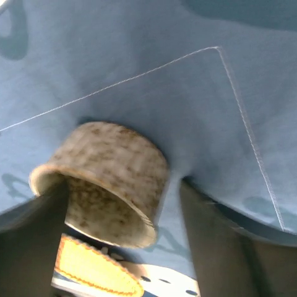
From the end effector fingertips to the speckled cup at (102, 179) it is two inches.
